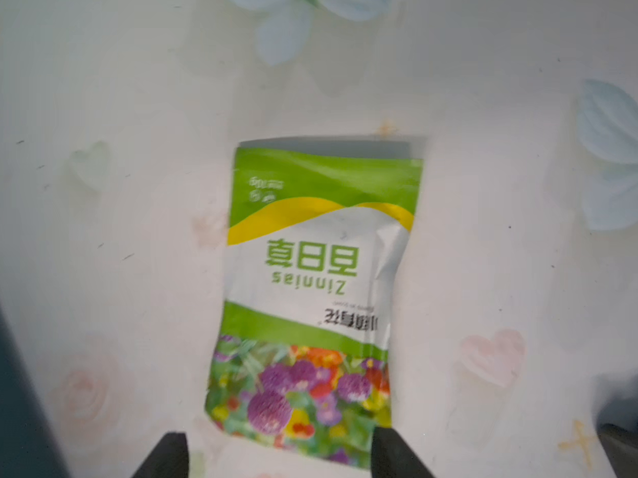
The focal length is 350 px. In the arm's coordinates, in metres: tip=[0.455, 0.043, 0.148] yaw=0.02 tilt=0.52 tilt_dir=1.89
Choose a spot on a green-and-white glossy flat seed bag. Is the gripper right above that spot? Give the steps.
Green-and-white glossy flat seed bag: pixel (312, 312)
Going straight down, the gripper lands at: (304, 336)
Error right in the picture ≈ 0.004 m
Error up in the picture ≈ 0.015 m
Picture right, in the arm's axes = (cos(yaw), sin(yaw)) = (cos(0.02), sin(0.02)) = (1.000, 0.020)
Picture up, in the arm's axes = (-sin(yaw), cos(yaw)) = (-0.020, 1.000)
Move = error right × picture right + error up × picture up = 0.004 × (1.000, 0.020) + 0.015 × (-0.020, 1.000) = (0.004, 0.015) m
Goal = tip + move = (0.455, 0.043) + (0.004, 0.015) = (0.459, 0.058) m
Length of the move = √(0.004² + 0.015²) = 0.016 m
Lined up (within 0.02 m)? 0.016 < 0.02, so yes
